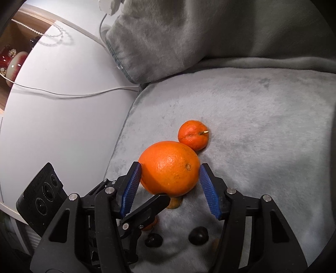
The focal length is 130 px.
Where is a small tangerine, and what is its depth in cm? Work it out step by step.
Pixel: (193, 135)
Edges: (180, 126), (208, 142)
Span in the image = sqrt((208 - 180)**2 + (142 - 126)**2) = 32 px
Physical span ~ 4.1 cm
Depth = focal length * physical span / span in the image = 130 * 4.1 / 32 = 16.7 cm
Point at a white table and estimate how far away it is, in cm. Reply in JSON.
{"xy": [62, 126], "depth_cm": 25.4}
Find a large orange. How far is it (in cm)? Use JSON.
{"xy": [169, 170], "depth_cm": 11.3}
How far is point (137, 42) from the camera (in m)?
0.22
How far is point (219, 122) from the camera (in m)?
0.17
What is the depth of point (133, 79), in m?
0.30
